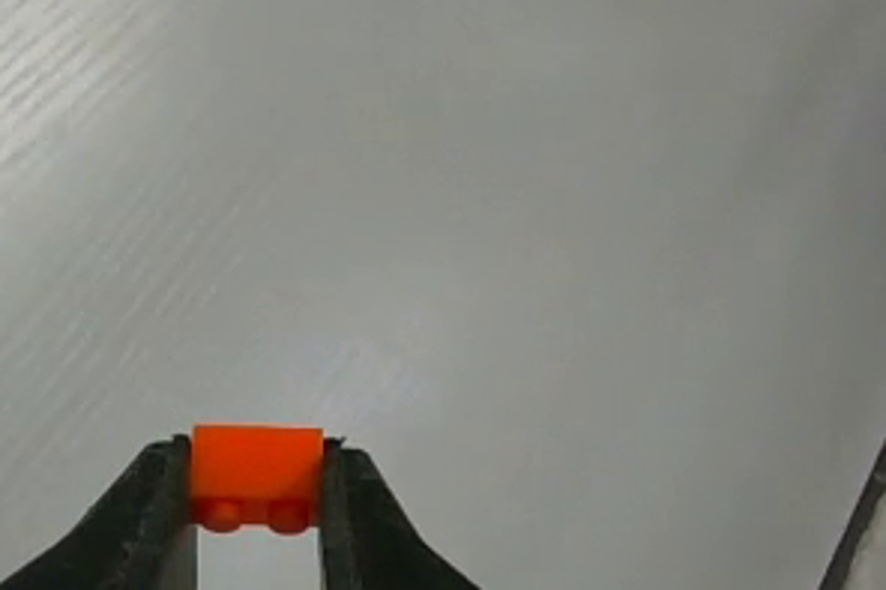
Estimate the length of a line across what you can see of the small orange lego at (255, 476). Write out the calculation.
Actual size ≈ 1.1 cm
Edge pixels: (254, 521), (258, 425)
Apparent size = √((258 − 254)² + (521 − 425)²) = 96 px
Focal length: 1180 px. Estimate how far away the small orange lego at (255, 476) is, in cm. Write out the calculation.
Depth = focal length × actual size ÷ apparent size = 1180 × 1.1 ÷ 96 = 13.5 cm
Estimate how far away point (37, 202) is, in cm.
30.2
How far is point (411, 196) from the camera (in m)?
0.366
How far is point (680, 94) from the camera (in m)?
0.439
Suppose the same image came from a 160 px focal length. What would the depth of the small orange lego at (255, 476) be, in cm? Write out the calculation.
Depth = focal length × actual size ÷ apparent size = 160 × 1.1 ÷ 96 = 1.8 cm
